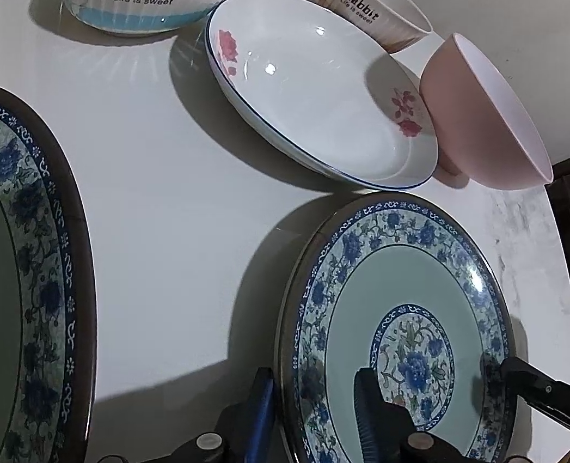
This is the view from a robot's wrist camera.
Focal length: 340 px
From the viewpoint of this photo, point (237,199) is fifteen centimetres away.
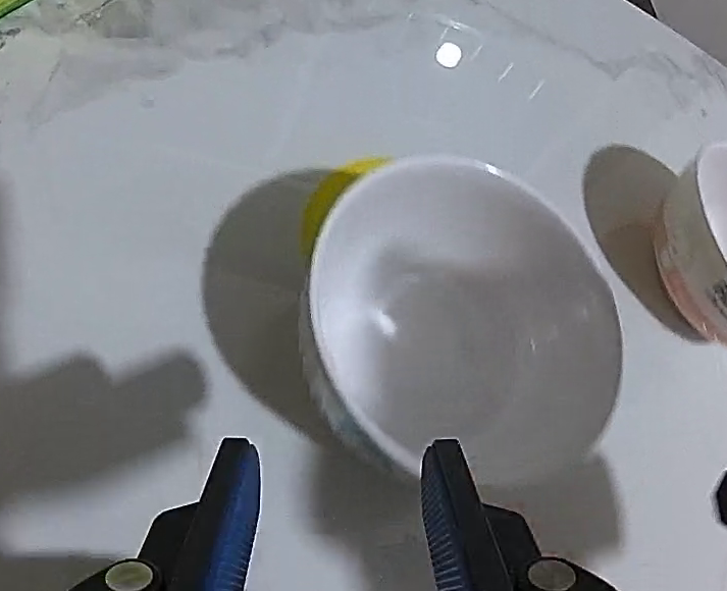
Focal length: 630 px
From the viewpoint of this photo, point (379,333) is twenty-four centimetres away.
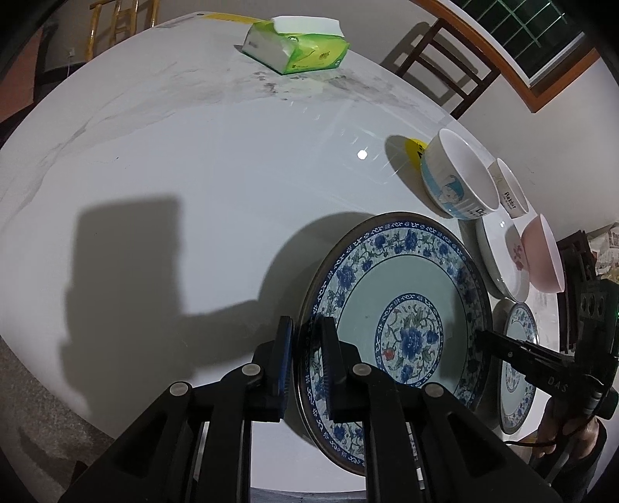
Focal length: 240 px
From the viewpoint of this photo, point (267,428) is twelve centimetres away.
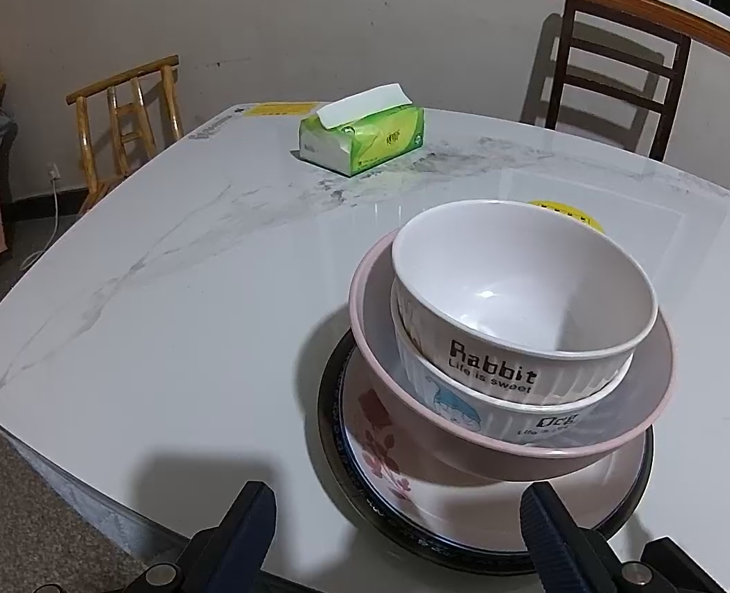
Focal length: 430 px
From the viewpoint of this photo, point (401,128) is fifty centimetres away.
